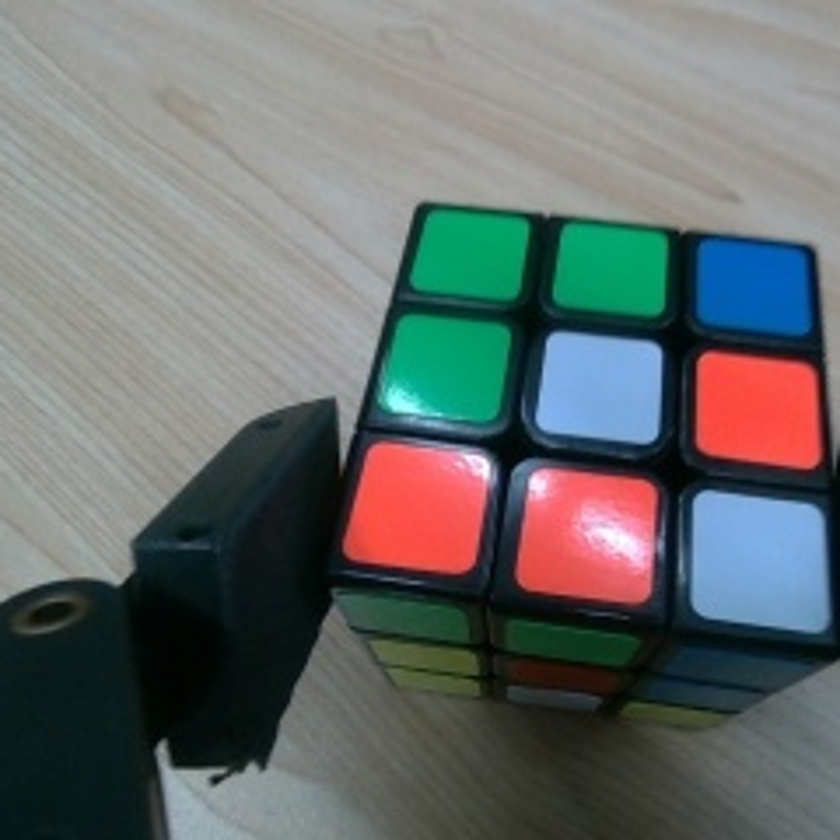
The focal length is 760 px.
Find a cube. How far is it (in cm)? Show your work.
Position in the image: (603, 435)
Endpoints: (358, 439), (824, 495)
Size in pixels = √((824 - 358)² + (495 - 439)²) = 469 px
Actual size ≈ 4.8 cm
Distance = focal length · actual size / size in pixels = 760 · 4.8 / 469 = 7.8 cm
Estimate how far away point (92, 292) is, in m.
0.17
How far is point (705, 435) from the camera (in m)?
0.08
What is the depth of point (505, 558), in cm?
7.3
